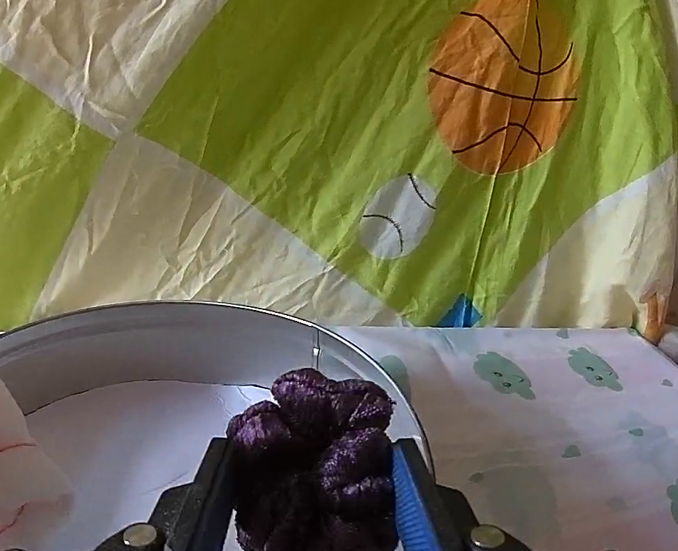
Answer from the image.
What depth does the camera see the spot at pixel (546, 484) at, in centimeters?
21 cm
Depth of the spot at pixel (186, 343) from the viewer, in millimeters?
273 mm
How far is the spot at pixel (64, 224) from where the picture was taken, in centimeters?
32 cm
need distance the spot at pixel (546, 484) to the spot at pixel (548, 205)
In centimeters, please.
24 cm
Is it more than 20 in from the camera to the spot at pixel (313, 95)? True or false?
false
